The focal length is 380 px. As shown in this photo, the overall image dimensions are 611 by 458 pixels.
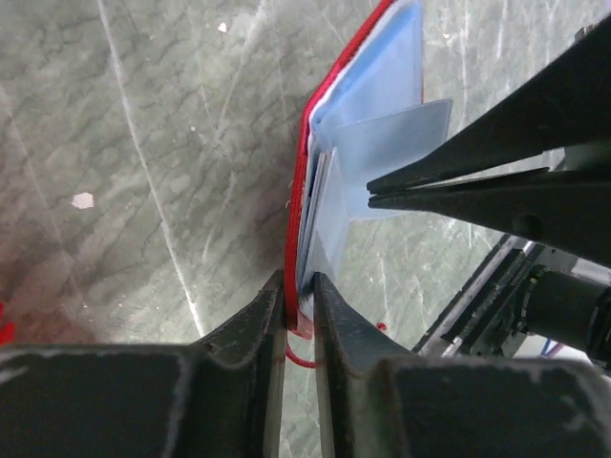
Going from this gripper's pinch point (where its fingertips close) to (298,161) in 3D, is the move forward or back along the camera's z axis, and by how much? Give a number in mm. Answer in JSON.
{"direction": "back", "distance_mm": 19}

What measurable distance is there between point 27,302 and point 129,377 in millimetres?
148

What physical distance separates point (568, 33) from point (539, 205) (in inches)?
13.68

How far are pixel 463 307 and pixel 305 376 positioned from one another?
7.03 inches

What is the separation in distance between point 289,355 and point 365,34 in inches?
6.72

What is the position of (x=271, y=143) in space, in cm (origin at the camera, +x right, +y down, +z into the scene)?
(-1.7, -4.5, 19.2)

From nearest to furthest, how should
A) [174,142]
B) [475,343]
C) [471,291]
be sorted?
[174,142] → [475,343] → [471,291]

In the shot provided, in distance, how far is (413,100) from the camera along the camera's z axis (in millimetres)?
176

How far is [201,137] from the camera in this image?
172 millimetres

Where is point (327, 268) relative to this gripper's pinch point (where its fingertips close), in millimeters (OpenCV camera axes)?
(9, -2, 17)

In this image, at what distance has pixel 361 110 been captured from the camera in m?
0.16

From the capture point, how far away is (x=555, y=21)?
0.32 metres

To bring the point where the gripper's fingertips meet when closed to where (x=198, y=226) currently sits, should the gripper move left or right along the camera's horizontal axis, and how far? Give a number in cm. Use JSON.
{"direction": "left", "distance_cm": 5.2}

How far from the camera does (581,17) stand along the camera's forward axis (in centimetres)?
34.7

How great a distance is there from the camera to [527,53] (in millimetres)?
308

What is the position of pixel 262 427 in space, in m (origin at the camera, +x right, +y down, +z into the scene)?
(-0.008, 0.036, 0.069)

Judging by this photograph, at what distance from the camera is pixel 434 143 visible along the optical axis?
14.8 cm

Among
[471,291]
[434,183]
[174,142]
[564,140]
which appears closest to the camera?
[564,140]

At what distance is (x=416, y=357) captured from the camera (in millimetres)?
33

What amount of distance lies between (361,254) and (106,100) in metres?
0.16

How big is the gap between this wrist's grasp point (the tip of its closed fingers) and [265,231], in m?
0.06

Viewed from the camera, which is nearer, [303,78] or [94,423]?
[94,423]

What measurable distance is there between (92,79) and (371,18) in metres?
0.11

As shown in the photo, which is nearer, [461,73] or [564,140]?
[564,140]

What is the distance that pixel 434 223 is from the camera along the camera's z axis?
0.908ft

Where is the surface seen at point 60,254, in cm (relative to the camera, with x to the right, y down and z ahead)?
(-9.8, 0.9, 14.9)
